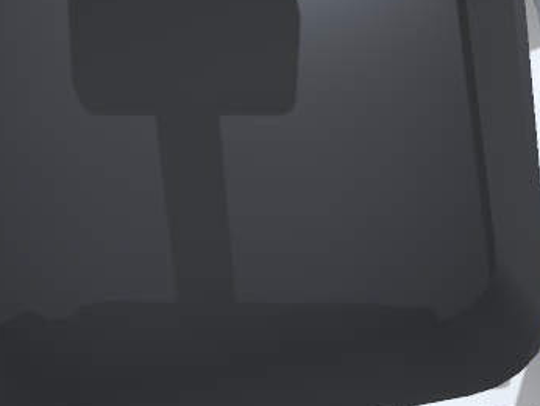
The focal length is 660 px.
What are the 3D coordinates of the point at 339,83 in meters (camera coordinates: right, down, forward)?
(0.016, -0.028, 0.153)

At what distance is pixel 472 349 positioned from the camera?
0.541 feet

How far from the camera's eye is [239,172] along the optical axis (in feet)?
0.53

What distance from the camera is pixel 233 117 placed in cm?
15.5

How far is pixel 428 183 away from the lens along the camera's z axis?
163mm

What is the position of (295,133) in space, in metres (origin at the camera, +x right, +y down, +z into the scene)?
(0.006, -0.017, 0.157)

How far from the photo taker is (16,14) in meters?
0.14

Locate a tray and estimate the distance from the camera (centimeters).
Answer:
(200,136), 15.6 centimeters

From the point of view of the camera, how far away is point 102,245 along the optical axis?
0.17m

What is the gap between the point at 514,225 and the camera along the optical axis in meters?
0.15

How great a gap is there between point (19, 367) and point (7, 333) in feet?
0.04

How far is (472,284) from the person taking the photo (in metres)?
0.17
